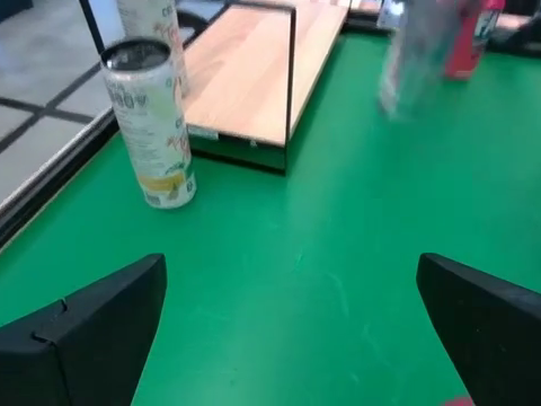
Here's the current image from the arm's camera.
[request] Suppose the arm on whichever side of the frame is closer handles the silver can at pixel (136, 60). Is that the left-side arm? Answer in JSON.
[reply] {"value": "yes"}
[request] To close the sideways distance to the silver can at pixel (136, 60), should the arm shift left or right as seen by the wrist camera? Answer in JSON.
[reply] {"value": "left"}
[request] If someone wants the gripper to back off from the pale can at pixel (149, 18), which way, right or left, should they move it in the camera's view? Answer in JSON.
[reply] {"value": "right"}
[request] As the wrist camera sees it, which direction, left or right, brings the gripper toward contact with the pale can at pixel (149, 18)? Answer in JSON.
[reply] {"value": "left"}
